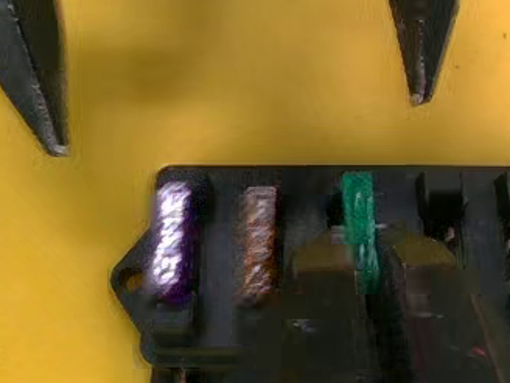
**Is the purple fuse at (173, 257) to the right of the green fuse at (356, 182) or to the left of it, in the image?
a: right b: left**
b

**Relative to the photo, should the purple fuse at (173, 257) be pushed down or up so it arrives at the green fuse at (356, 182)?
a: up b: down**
a

